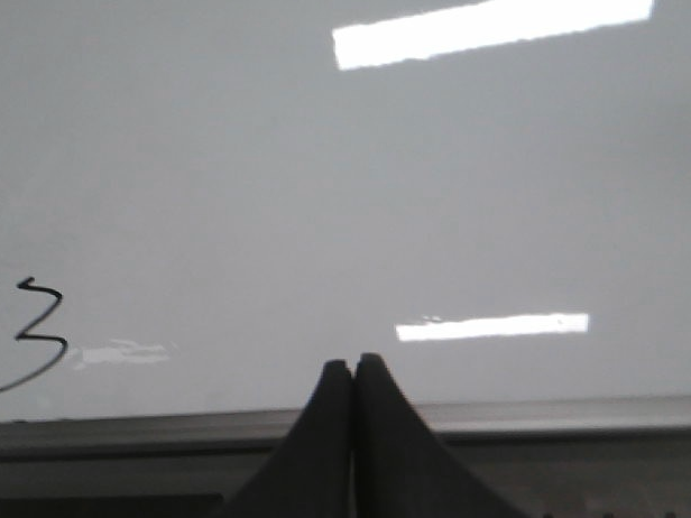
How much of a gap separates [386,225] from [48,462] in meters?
0.279

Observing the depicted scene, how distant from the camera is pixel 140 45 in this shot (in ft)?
1.378

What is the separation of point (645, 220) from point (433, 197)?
0.126m

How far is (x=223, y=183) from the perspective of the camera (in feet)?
1.261

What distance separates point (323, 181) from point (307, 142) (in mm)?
30

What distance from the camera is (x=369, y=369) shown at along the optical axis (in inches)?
4.26

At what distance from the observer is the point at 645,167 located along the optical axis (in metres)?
0.331

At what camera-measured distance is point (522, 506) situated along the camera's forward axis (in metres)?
0.383

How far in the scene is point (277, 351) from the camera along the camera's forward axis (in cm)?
35.5

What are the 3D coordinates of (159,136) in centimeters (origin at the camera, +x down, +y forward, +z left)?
(-8.9, 40.2, 13.5)

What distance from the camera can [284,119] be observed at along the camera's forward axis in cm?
38.4

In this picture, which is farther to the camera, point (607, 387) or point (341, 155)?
point (341, 155)

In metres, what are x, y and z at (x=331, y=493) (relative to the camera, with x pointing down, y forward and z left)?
(0.029, 0.069, 0.002)

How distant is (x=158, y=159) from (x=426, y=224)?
199mm

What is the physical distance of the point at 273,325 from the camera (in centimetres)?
35.8

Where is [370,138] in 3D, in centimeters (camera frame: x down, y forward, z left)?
(-8.1, 36.8, -1.7)

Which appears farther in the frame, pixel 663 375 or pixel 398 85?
pixel 398 85

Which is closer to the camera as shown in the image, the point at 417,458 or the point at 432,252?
the point at 417,458

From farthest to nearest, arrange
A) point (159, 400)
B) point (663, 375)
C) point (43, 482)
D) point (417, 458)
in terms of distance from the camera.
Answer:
point (43, 482), point (159, 400), point (663, 375), point (417, 458)

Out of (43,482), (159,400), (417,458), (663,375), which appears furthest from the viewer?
(43,482)

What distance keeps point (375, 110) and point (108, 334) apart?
0.237 m

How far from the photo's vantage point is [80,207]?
1.328ft

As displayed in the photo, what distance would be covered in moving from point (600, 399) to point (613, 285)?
0.218 feet
